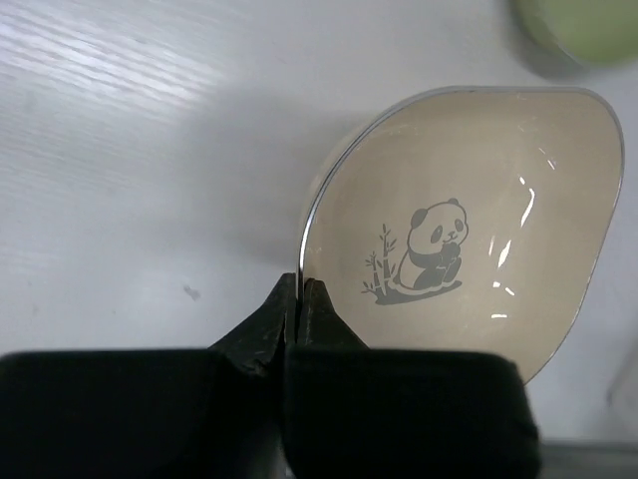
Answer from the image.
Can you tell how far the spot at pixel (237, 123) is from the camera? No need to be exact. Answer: I'd estimate 20 centimeters.
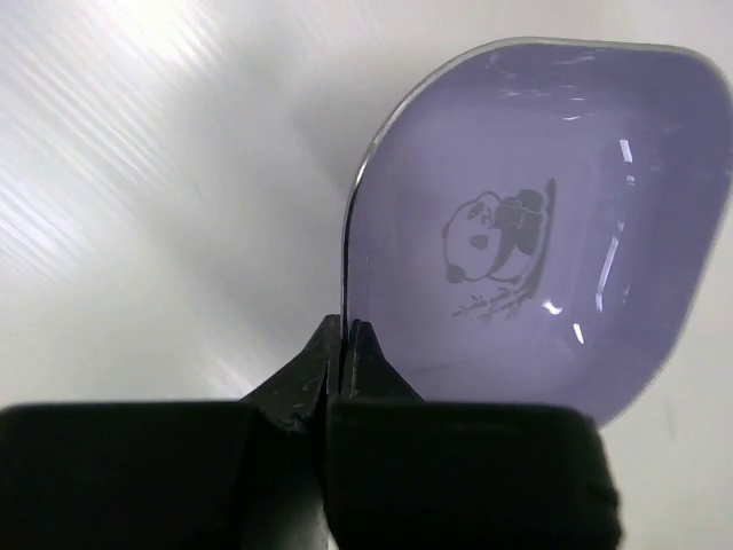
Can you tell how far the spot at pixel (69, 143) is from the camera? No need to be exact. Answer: I'd estimate 18 centimeters.
